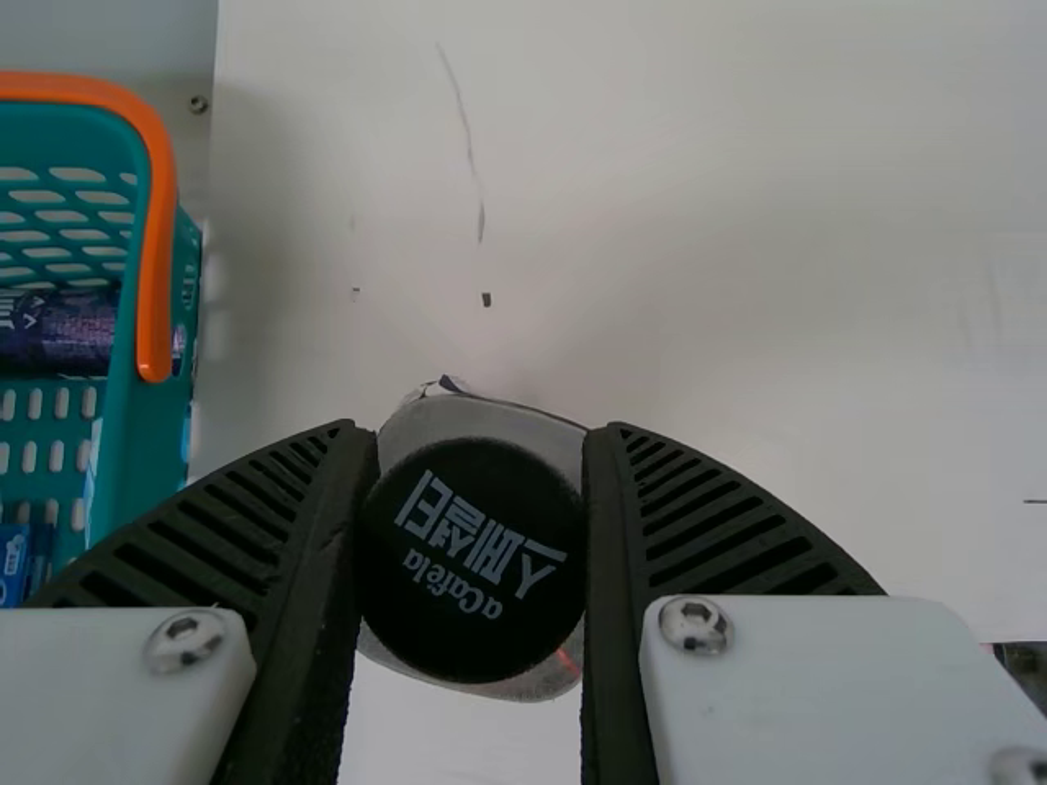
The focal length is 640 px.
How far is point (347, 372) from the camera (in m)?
0.280
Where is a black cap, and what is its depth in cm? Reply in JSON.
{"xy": [470, 535], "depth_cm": 10.2}
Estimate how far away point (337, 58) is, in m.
0.310
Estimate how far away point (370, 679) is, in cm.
25.5
